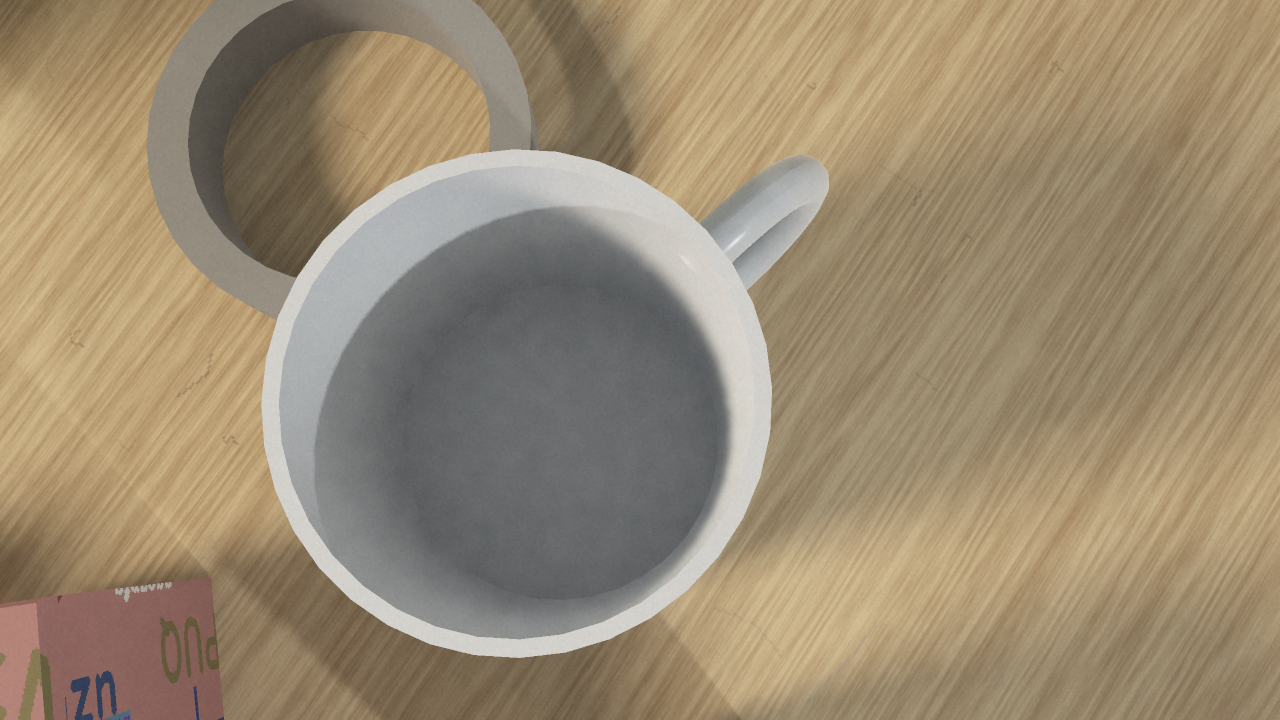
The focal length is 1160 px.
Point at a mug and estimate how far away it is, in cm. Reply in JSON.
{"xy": [527, 395], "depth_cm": 30.2}
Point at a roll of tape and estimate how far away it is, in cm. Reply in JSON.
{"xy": [236, 64], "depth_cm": 30.5}
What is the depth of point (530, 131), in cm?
29.1
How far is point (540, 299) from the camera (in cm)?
30.5
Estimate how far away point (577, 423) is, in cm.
30.1
